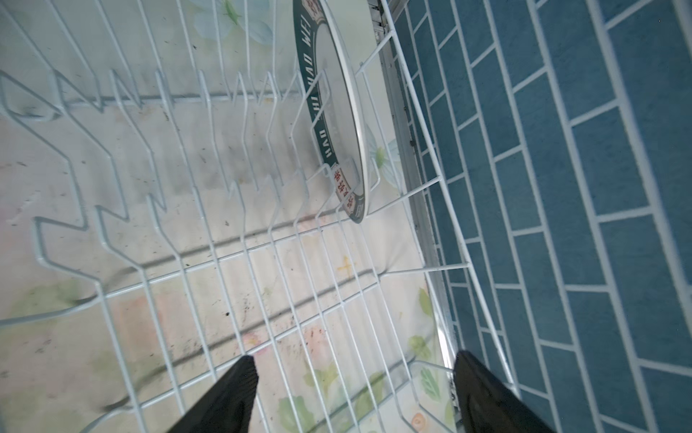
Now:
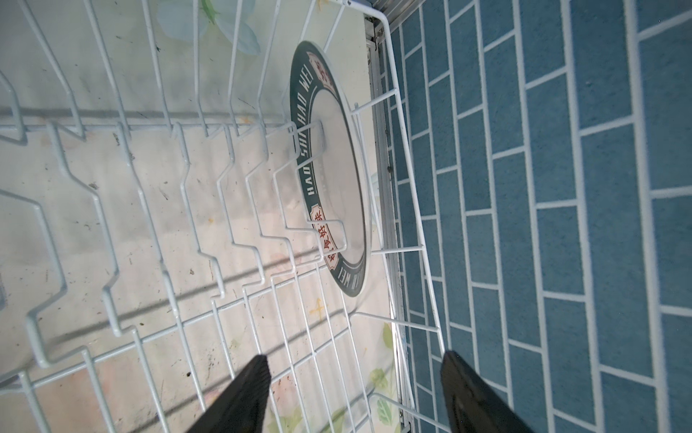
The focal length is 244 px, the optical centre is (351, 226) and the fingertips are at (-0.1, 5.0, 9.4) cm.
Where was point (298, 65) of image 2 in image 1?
[297, 21]
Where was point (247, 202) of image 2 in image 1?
[271, 165]
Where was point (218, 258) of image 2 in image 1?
[248, 212]
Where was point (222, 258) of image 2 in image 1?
[251, 213]
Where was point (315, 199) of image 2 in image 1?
[333, 157]
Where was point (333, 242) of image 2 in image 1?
[347, 185]
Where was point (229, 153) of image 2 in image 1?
[253, 123]
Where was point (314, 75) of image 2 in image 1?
[309, 20]
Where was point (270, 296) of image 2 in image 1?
[297, 251]
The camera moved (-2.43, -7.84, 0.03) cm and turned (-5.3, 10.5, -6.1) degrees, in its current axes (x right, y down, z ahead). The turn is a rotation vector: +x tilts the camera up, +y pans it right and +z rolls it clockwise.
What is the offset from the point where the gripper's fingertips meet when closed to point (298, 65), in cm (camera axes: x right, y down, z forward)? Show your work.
In image 1: (297, 21)
Lens distortion: small
Without the rotation = (297, 21) rotated by (5.3, -10.5, 6.1) degrees = (267, -42)
Shift in y = -42 − 65 = -107 px
Pixels from centre = -42 − 226 = -268 px
Depth = (focal length × move down − pixels from centre × move ahead) / shift = (244 × (-7.84) − (-268) × 0.03) / (-107) = (-1912.96 − (-8.04)) / (-107) = -1904.92 / (-107) = 17.8 cm
Right of the camera ≈ -3.9 cm
Down from the camera ≈ -11.0 cm
Offset = (right, down, depth) − fingertips = (-3.9, -11.0, 17.8) − (-0.1, 5.0, 9.4) = (-3.8, -16.0, 8.4) cm
If I closed now, would that point be between the fingertips? no
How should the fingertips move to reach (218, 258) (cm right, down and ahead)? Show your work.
In image 1: (248, 212)
Lens distortion: small
Without the rotation = (248, 212) rotated by (5.3, -10.5, 6.1) degrees = (192, 172)
Shift in y = 172 − 258 = -86 px
Pixels from centre = 172 − 226 = -54 px
Depth = (focal length × move down − pixels from centre × move ahead) / shift = (244 × (-7.84) − (-54) × 0.03) / (-86) = (-1912.96 − (-1.62)) / (-86) = -1911.34 / (-86) = 22.2 cm
Right of the camera ≈ -12.1 cm
Down from the camera ≈ 2.7 cm
Offset = (right, down, depth) − fingertips = (-12.1, 2.7, 22.2) − (-0.1, 5.0, 9.4) = (-12.0, -2.3, 12.8) cm
If I closed now, would that point be between the fingertips? no
